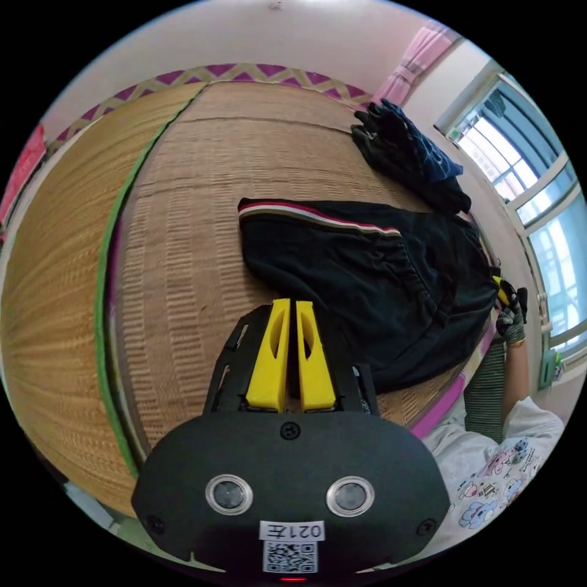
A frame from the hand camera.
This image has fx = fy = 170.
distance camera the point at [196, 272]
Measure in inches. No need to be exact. 7 in
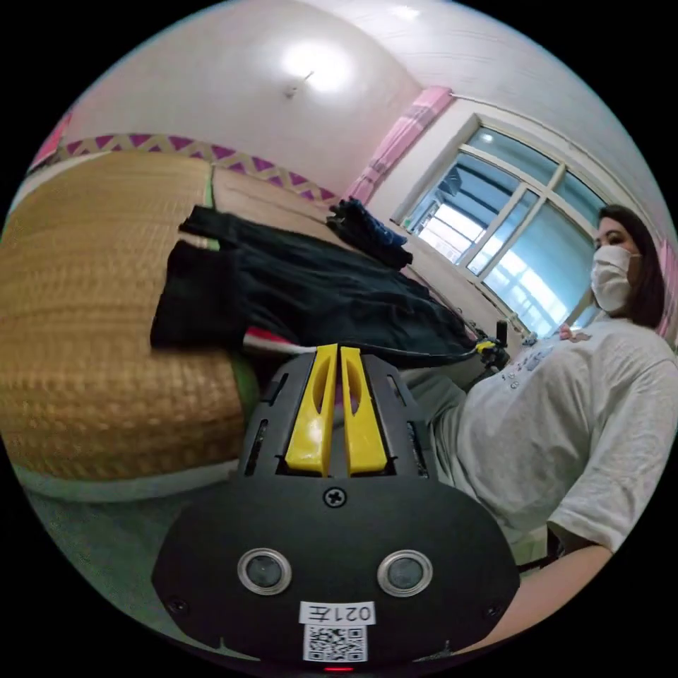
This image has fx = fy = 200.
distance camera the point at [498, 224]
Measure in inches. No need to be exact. 51 in
